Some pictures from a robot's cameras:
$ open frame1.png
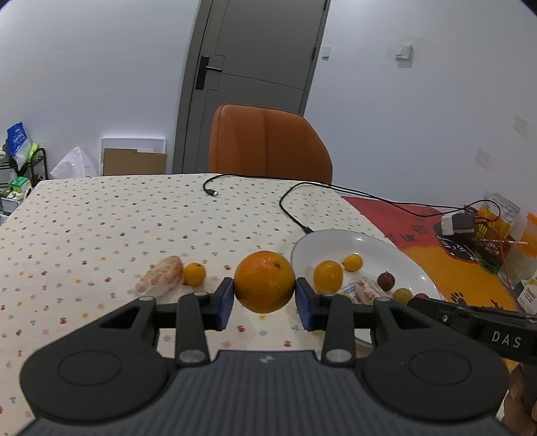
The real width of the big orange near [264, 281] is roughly 0.04 m.
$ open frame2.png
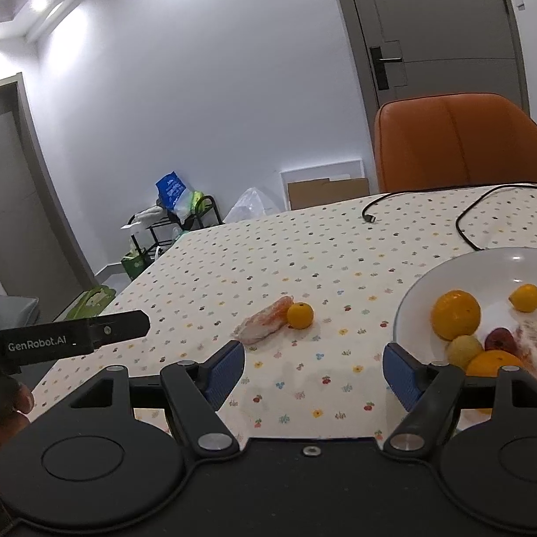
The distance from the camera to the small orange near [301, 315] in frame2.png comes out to 0.30 m.
